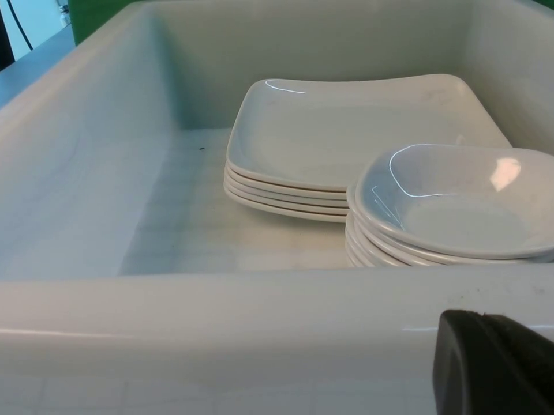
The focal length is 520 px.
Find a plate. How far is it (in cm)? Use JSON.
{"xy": [315, 127], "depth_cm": 50.3}
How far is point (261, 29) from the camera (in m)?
0.563
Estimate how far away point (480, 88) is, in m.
0.536
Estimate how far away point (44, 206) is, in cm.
29.3
